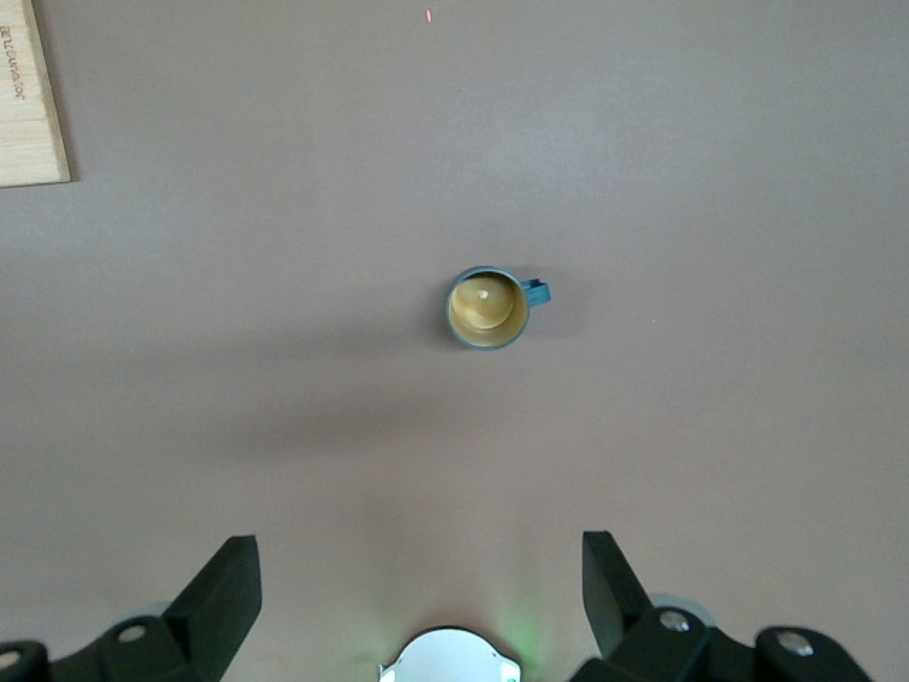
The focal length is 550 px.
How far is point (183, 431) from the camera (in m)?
0.678
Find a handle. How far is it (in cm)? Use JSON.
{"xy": [534, 290], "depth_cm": 59.2}
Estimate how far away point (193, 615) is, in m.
0.114
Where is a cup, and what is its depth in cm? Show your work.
Position in the image: (487, 309)
Opposite edges: (447, 298), (527, 319)
Size in pixels = sqrt((527 - 447)**2 + (319 - 298)**2) = 83 px
Actual size ~ 9.5 cm
Distance = focal length * actual size / size in pixels = 550 * 9.5 / 83 = 63.0 cm
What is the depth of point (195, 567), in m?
0.718
